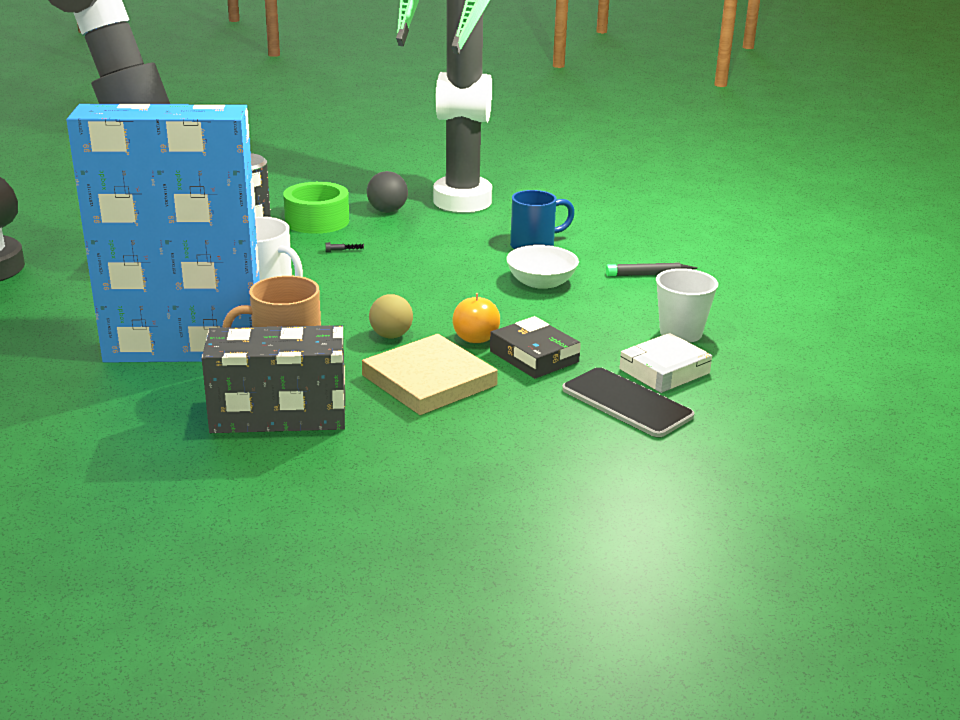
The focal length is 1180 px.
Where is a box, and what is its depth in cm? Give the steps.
Position in the image: (274, 378)
Endpoints: (204, 380), (344, 376)
Size in pixels = sqrt((344 - 204)^2 + (380 - 376)^2) = 140 px
Actual size ≈ 15.2 cm
Distance from the camera = focal length * actual size / size in pixels = 1180 * 15.2 / 140 = 128.1 cm
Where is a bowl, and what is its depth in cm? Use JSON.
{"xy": [542, 265], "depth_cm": 171.6}
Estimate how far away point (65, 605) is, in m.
1.06
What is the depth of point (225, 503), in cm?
120.0
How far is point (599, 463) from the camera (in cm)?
128.0
